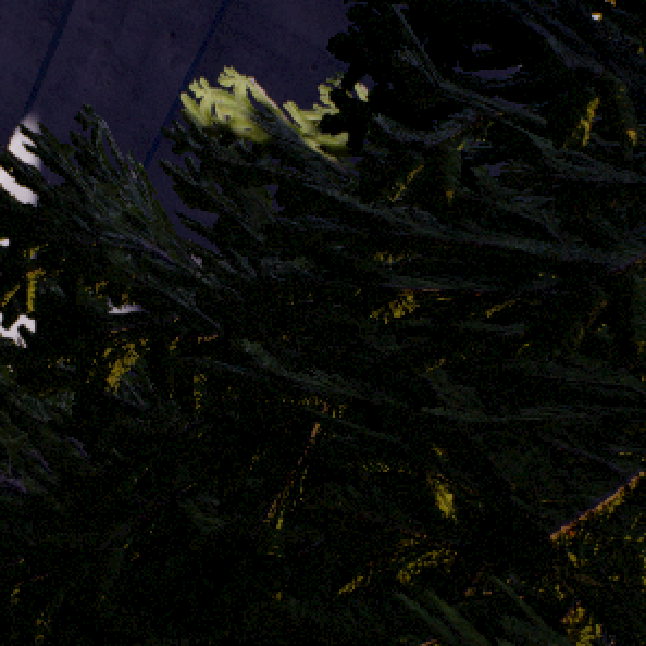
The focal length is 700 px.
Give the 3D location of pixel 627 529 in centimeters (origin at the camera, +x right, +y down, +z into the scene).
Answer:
(61, 43, 151)

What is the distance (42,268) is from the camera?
183 cm

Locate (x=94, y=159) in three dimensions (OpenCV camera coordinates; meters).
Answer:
(-0.82, -0.56, 2.45)

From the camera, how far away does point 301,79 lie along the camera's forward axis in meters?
5.82

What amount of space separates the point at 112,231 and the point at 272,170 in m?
0.99

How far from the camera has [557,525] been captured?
1.42 meters

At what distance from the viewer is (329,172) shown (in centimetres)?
308

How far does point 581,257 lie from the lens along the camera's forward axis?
1.57 metres

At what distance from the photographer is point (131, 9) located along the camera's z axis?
504cm

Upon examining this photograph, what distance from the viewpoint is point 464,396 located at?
5.01 ft

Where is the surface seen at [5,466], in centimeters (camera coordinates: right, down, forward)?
(-124, 56, 249)

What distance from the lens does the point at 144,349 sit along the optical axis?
1.90 metres

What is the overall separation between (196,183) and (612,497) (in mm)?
1876

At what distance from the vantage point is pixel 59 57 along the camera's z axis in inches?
197
